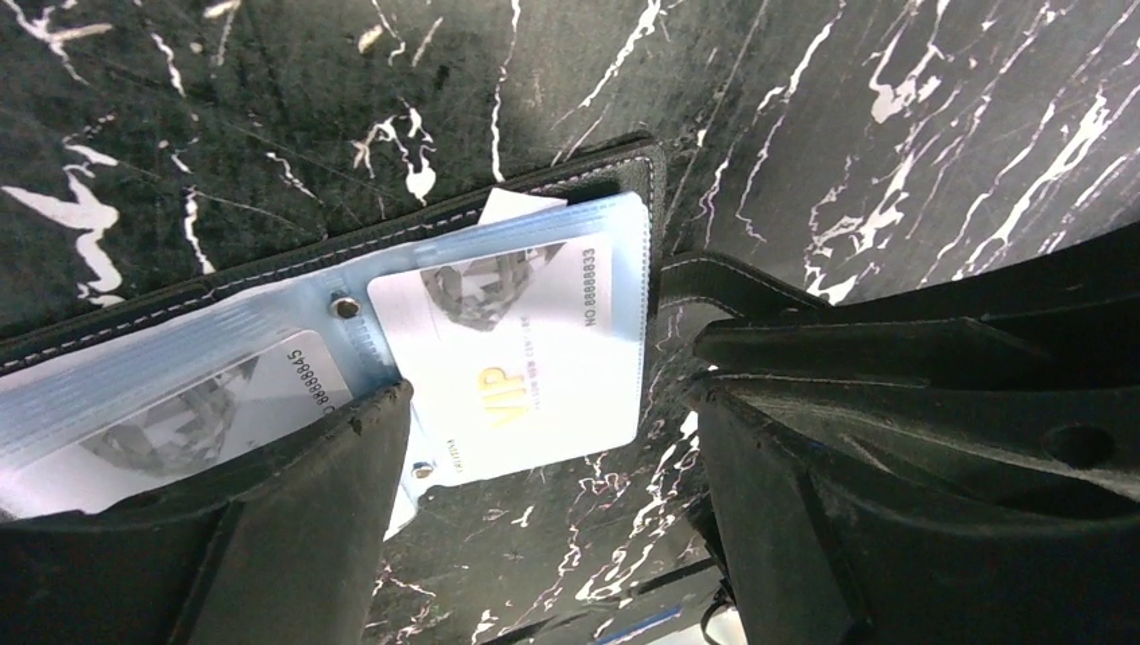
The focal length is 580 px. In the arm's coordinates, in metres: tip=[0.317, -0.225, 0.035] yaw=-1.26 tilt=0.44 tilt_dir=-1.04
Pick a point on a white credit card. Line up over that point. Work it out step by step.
White credit card: at (496, 323)
Going straight down, the gripper lands at: (532, 366)
Gap right in the picture ≈ -0.009 m
Gap up in the picture ≈ 0.019 m
Picture right, in the arm's axes = (cos(yaw), sin(yaw)) = (cos(-1.26), sin(-1.26)) = (0.306, -0.952)
Picture up, in the arm's axes = (-sin(yaw), cos(yaw)) = (0.952, 0.306)
Move = gap right × picture right + gap up × picture up = -0.009 × (0.306, -0.952) + 0.019 × (0.952, 0.306) = (0.015, 0.014) m
New position = tip + move = (0.317, -0.225) + (0.015, 0.014) = (0.332, -0.211) m
Length of the move = √(0.015² + 0.014²) = 0.021 m
Already lined up (within 0.02 m)? 0.021 ≥ 0.02, so no
